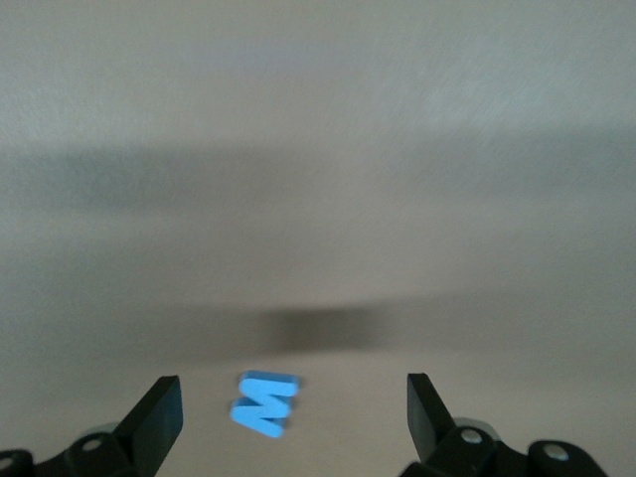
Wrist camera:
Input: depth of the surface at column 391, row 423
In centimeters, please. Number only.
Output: 23.4
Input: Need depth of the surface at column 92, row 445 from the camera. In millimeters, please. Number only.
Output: 102
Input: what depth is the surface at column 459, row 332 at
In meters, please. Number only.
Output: 0.219
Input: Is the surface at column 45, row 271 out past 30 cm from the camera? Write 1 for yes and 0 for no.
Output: 0
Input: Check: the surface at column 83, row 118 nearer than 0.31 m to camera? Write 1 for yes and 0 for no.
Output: 1
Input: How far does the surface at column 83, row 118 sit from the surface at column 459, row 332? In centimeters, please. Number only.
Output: 22.7
